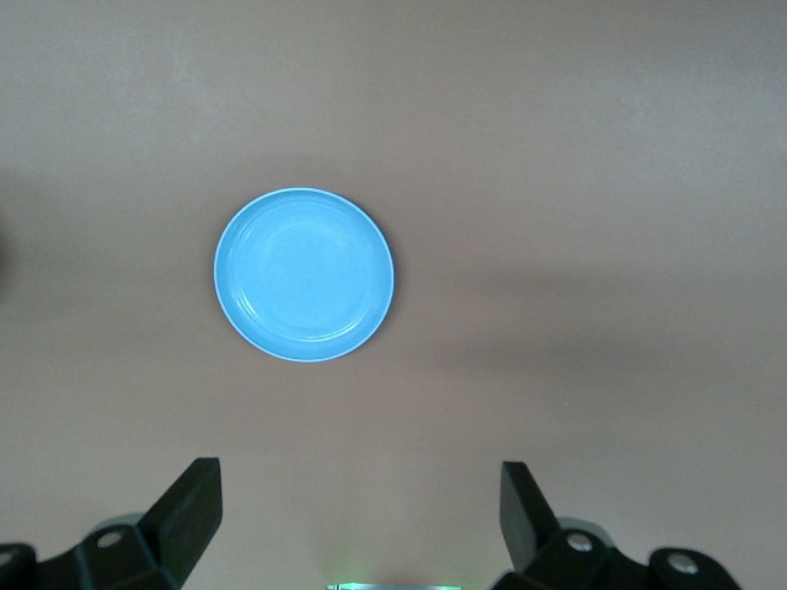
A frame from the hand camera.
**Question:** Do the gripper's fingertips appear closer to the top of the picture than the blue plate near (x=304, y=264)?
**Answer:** no

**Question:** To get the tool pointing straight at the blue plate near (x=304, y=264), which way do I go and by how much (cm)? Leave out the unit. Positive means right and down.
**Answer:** (-9.0, -5.2)

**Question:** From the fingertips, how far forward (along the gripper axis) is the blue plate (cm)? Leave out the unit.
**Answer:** 38.4

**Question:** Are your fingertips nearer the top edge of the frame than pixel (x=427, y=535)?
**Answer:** yes

